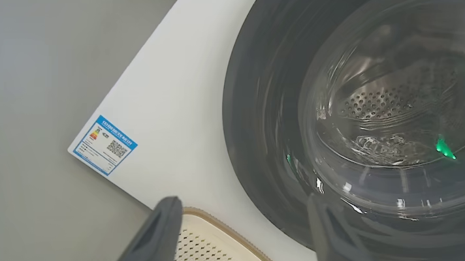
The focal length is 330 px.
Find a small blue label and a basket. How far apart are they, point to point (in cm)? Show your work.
Small blue label: at (104, 147), depth ≈ 50.0 cm
Basket: at (211, 248), depth ≈ 54.4 cm
Gap across the image ≈ 23.3 cm
Depth gap = 54.4 − 50.0 = 4.4 cm
Distance = √(gap across the image² + depth gap²) = √(23.3² + 4.4²) = 23.7 cm
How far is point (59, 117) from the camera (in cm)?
55.9
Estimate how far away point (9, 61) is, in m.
0.54
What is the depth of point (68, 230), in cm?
48.2
